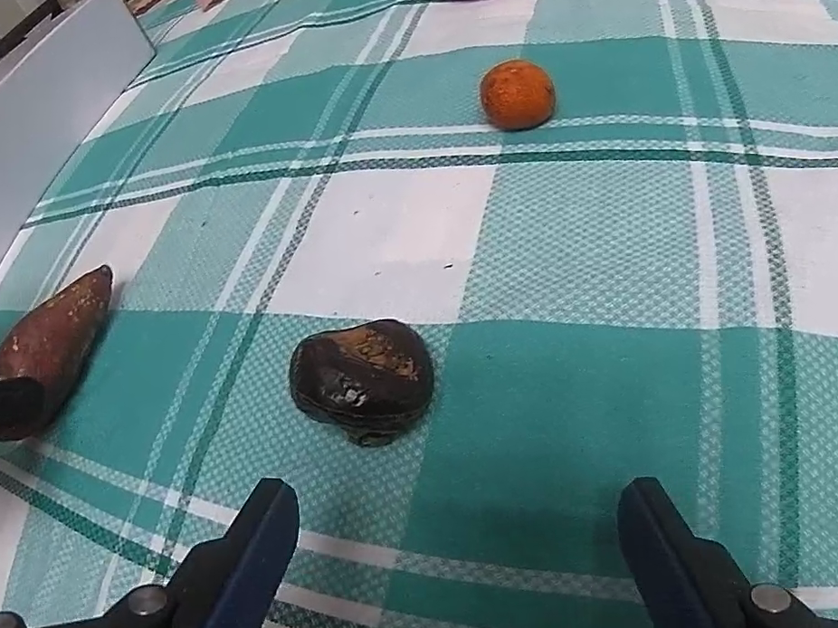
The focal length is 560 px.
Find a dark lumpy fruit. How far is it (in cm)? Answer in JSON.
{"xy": [362, 379], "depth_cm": 14.4}
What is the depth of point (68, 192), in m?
0.338
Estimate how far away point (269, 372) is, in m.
0.182
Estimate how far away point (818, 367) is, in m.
0.133
